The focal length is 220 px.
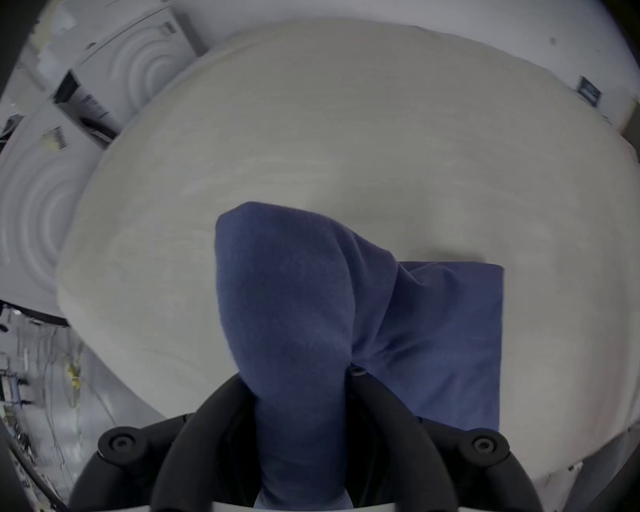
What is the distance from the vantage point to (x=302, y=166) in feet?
0.761

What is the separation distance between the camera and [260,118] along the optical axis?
10.89 inches

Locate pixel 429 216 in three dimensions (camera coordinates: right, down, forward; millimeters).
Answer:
(103, -38, 192)

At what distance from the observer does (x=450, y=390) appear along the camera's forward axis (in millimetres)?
135

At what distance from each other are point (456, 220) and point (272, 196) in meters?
0.187

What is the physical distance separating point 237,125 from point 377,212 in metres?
0.247

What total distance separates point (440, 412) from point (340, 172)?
9.50 inches

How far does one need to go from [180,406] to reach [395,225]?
0.937 ft

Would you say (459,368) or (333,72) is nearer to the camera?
(459,368)

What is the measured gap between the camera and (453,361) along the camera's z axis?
0.142m

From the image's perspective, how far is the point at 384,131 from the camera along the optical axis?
0.770ft

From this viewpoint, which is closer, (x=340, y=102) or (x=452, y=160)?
(x=452, y=160)

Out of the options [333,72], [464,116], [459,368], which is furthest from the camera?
[333,72]

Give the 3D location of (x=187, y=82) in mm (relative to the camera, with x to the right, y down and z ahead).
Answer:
(-358, -491, 416)

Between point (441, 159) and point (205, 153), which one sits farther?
point (205, 153)

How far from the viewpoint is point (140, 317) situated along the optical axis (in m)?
0.205

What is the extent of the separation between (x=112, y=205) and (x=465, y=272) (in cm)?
53.9

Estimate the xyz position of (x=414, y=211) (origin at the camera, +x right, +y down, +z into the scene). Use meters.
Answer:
(0.089, -0.042, 0.196)

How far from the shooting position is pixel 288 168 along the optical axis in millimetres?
234

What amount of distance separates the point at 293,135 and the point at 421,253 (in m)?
0.205

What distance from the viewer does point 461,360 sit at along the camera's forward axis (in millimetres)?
142

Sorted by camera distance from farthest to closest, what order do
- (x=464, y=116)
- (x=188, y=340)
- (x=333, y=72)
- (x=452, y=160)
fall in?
(x=333, y=72)
(x=464, y=116)
(x=452, y=160)
(x=188, y=340)

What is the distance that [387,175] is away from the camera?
0.213 meters
